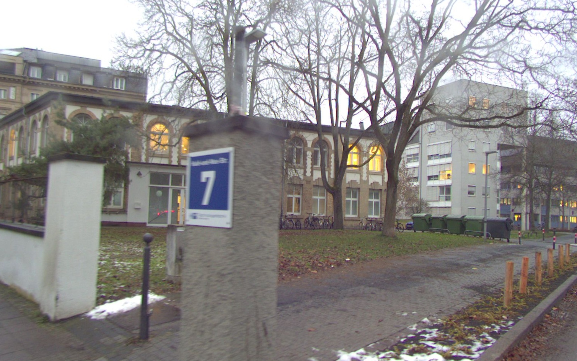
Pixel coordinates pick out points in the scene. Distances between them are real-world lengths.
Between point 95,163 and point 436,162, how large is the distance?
193 ft

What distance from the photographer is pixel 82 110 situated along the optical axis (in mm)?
23445

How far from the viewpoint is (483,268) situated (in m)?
9.28

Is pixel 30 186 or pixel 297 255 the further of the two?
pixel 297 255

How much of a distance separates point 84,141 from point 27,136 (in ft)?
40.0

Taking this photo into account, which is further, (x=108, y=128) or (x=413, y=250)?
(x=108, y=128)

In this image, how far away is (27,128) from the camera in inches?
1032

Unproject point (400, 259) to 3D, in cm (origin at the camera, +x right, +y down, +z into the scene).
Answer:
(302, 206, 1041)

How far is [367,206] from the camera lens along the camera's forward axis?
30.8 metres

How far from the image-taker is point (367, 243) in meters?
14.2

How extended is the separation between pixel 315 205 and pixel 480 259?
1913cm

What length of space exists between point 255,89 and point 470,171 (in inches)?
2274

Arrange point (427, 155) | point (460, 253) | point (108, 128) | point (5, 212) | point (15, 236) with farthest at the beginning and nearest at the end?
point (427, 155)
point (108, 128)
point (460, 253)
point (5, 212)
point (15, 236)

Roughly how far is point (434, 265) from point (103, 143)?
14.3 metres

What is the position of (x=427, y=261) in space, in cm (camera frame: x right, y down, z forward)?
(363, 205, 1007)

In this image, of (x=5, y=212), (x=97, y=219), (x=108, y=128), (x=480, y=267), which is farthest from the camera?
(x=108, y=128)

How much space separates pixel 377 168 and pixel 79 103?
78.0 feet

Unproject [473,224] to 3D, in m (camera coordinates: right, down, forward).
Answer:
(11.63, 2.70, 24.49)

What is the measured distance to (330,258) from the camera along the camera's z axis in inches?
378

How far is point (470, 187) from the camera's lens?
54235 mm

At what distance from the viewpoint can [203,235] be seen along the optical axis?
16004 millimetres

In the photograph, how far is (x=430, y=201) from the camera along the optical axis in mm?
58807

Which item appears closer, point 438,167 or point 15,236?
point 15,236
